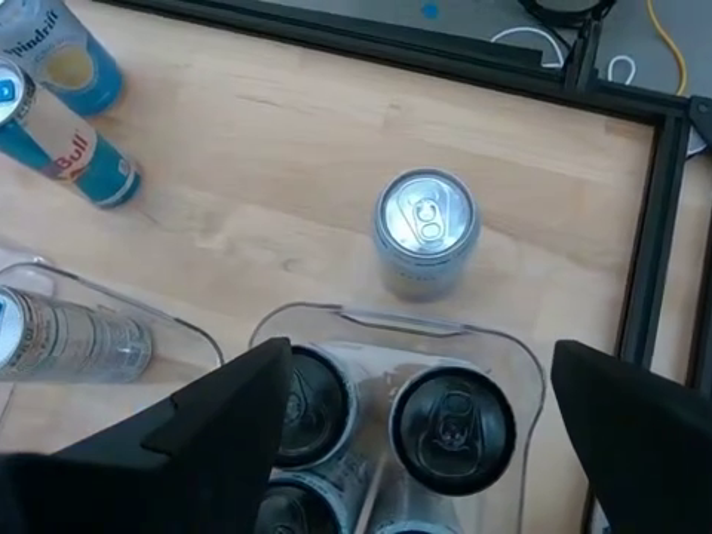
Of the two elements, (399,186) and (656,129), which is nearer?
(399,186)

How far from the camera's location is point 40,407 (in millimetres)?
398

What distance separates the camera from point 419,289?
37.6 centimetres

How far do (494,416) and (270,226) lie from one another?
0.265 meters

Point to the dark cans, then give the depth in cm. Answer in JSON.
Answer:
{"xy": [451, 416], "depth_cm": 21.1}

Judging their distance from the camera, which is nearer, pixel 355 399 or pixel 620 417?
pixel 620 417

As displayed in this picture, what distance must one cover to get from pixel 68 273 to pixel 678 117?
530 millimetres

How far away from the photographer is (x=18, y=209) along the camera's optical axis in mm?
443

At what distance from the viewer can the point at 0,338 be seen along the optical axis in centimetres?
26.4

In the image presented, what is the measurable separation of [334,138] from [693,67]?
55.03 inches

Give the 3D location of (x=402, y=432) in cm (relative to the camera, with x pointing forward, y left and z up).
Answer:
(21.1, -2.1, -7.3)

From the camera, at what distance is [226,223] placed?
0.419 metres

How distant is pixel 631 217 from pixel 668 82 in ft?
3.993

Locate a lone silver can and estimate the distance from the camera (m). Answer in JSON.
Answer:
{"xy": [424, 230], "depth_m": 0.272}

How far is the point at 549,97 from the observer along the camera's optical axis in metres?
0.408

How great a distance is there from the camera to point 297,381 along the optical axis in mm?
221

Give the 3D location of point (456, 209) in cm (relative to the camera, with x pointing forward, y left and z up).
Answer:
(27.3, -5.7, 3.3)

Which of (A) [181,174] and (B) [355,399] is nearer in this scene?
(B) [355,399]

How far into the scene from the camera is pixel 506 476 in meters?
0.348
